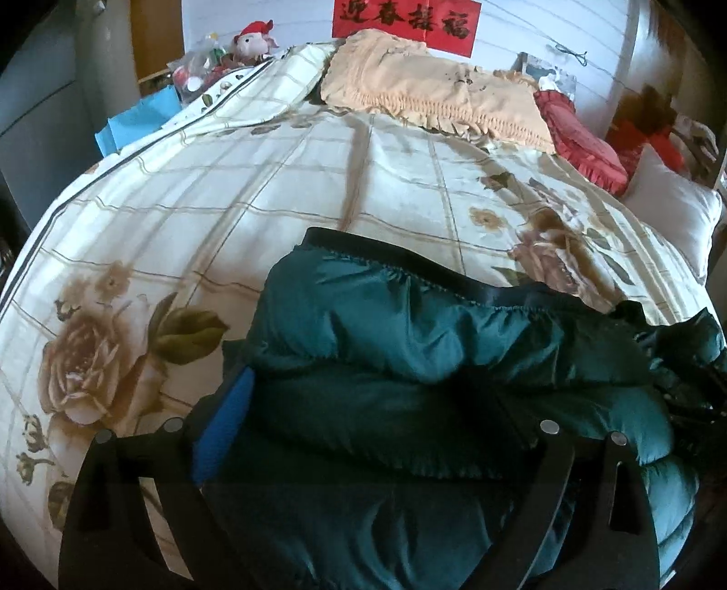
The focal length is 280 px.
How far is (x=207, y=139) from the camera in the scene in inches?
14.83

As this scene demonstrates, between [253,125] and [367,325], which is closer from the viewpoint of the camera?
[367,325]

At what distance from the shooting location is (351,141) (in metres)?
0.362

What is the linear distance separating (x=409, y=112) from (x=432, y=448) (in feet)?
2.329

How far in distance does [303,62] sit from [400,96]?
0.940ft

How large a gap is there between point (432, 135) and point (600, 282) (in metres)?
0.353

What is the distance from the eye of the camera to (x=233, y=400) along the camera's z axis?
8.7cm

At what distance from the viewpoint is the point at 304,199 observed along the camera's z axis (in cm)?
26.6

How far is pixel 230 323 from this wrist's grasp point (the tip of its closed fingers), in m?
0.103

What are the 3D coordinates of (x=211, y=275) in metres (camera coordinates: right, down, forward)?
(-0.118, -0.017, 0.200)

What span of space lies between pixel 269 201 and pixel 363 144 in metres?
0.170

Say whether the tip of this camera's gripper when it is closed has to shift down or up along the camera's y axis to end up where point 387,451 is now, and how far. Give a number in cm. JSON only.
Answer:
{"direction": "down", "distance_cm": 2.2}

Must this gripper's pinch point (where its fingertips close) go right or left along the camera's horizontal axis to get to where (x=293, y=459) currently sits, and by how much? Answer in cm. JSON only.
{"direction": "left", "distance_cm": 2.5}

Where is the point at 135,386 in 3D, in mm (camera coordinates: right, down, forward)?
(-155, 61, 140)

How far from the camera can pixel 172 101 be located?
0.478 meters

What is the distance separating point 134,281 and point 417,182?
315 mm

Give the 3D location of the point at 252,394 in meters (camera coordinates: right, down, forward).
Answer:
(-0.045, 0.040, 0.106)

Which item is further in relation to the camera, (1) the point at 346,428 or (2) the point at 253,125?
(2) the point at 253,125

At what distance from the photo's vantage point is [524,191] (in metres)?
0.290

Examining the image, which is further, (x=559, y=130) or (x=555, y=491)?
(x=559, y=130)

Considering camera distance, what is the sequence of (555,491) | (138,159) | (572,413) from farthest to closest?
(138,159) → (572,413) → (555,491)

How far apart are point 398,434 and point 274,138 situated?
0.428m

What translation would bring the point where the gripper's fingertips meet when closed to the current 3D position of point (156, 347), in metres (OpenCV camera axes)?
(-0.140, 0.000, 0.024)

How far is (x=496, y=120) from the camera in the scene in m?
0.546

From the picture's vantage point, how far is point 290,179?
0.944 feet

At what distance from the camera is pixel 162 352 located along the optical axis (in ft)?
0.508

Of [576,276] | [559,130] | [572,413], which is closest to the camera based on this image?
[572,413]
